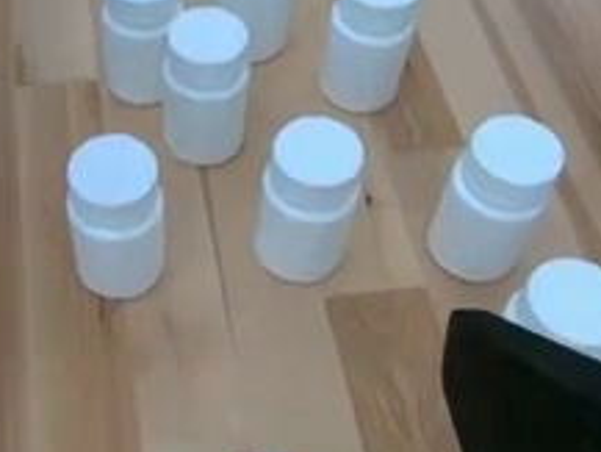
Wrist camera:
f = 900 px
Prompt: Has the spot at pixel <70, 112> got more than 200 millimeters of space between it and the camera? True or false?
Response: true

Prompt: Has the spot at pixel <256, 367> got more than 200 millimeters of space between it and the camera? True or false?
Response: true

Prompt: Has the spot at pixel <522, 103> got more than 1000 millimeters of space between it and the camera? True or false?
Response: false

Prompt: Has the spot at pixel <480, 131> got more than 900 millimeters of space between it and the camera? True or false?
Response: false

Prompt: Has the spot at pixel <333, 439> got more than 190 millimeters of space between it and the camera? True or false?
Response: true

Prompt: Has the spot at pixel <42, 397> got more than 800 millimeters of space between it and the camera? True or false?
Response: false

